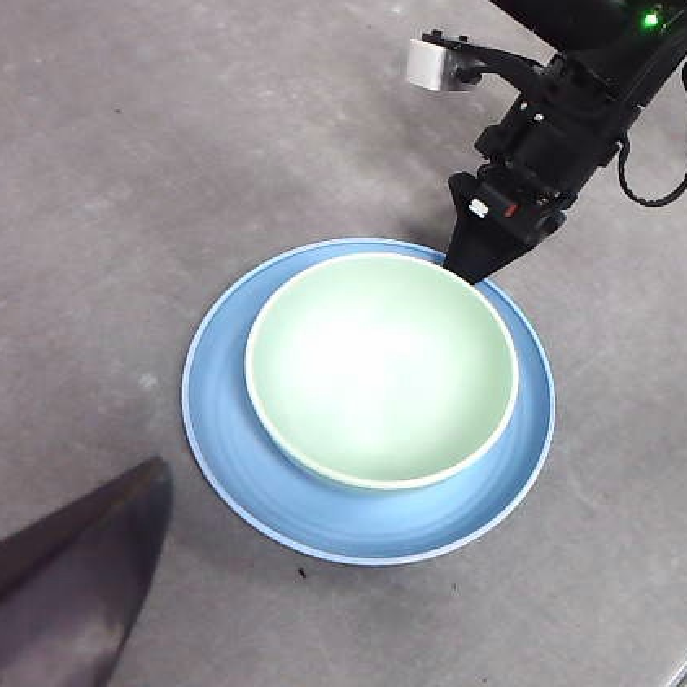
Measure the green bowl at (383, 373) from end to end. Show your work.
Actual size ≈ 14.4 cm
Endpoints: (246, 371), (516, 371)
Apparent size = 516 − 246 = 270 px
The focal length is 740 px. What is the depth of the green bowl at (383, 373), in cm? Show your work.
Distance from the camera = focal length × actual size ÷ apparent size = 740 × 14.4 ÷ 270 = 39.5 cm
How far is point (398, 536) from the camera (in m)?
0.365
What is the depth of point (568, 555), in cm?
38.7
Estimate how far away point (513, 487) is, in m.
0.384
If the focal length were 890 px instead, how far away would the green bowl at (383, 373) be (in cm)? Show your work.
Distance from the camera = focal length × actual size ÷ apparent size = 890 × 14.4 ÷ 270 = 47.5 cm
